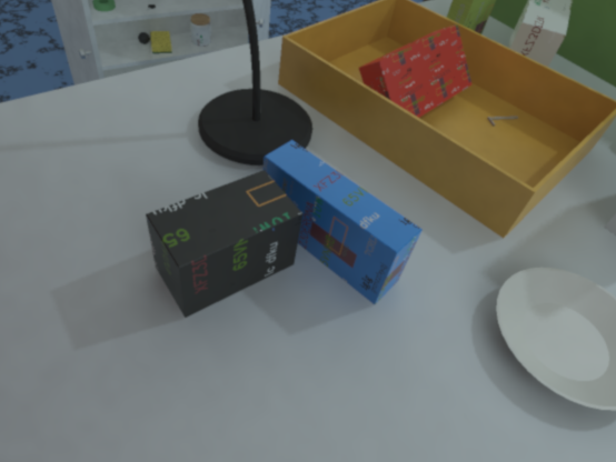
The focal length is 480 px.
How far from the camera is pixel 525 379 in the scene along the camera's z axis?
1.450 feet

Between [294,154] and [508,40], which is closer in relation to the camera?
[294,154]

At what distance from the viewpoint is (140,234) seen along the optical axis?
49.0 centimetres

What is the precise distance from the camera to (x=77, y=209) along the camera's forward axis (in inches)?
19.70

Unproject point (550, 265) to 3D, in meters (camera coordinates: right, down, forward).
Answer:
(0.266, 0.038, 0.535)

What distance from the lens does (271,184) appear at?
448 millimetres

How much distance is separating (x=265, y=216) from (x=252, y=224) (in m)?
0.015

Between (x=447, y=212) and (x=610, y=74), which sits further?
(x=610, y=74)

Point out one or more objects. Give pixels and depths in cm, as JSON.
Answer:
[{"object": "box", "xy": [420, 71], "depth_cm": 63.9}, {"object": "plate", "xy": [575, 338], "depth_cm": 47.3}]

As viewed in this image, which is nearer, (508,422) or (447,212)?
(508,422)

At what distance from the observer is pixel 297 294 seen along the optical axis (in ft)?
1.534

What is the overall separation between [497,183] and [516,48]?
1.120 feet

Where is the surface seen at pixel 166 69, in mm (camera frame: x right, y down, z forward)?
(-209, -238, 689)

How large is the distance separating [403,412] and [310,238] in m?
0.182

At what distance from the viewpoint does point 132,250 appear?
47.6 centimetres

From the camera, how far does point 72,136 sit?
0.572 m

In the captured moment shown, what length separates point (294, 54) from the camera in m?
0.645

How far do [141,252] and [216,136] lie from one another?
7.12 inches
